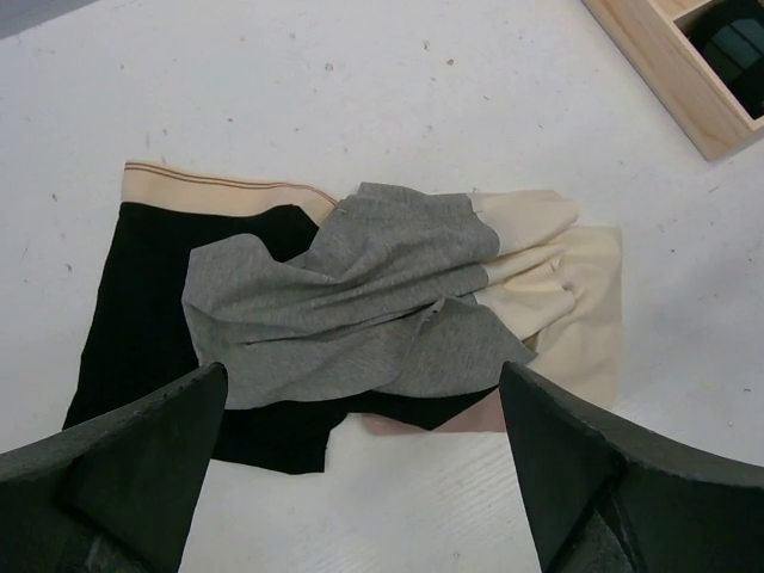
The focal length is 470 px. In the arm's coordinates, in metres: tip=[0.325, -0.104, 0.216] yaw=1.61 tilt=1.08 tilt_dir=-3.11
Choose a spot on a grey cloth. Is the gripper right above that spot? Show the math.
Grey cloth: pixel (373, 310)
Where the gripper would land: (371, 387)
Error right in the picture ≈ 0.001 m
Error up in the picture ≈ 0.051 m
Picture right, in the arm's axes = (cos(yaw), sin(yaw)) = (cos(1.61), sin(1.61)) = (-0.039, 0.999)
Picture up, in the arm's axes = (-sin(yaw), cos(yaw)) = (-0.999, -0.039)
Move = error right × picture right + error up × picture up = 0.001 × (-0.039, 0.999) + 0.051 × (-0.999, -0.039) = (-0.051, -0.001) m
Goal = tip + move = (0.325, -0.104) + (-0.051, -0.001) = (0.274, -0.105) m
Length of the move = √((-0.051)² + (-0.001)²) = 0.051 m
Lined up (within 0.02 m)? 0.051 ≥ 0.02, so no
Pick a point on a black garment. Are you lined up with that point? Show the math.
Black garment: pixel (139, 349)
Where the gripper would land: (371, 387)
Error right in the picture ≈ -0.173 m
Error up in the picture ≈ 0.029 m
Picture right, in the arm's axes = (cos(yaw), sin(yaw)) = (cos(1.61), sin(1.61)) = (-0.039, 0.999)
Picture up, in the arm's axes = (-sin(yaw), cos(yaw)) = (-0.999, -0.039)
Move = error right × picture right + error up × picture up = -0.173 × (-0.039, 0.999) + 0.029 × (-0.999, -0.039) = (-0.022, -0.174) m
Goal = tip + move = (0.325, -0.104) + (-0.022, -0.174) = (0.303, -0.278) m
Length of the move = √((-0.022)² + (-0.174)²) = 0.175 m
Lined up (within 0.02 m)? 0.175 ≥ 0.02, so no
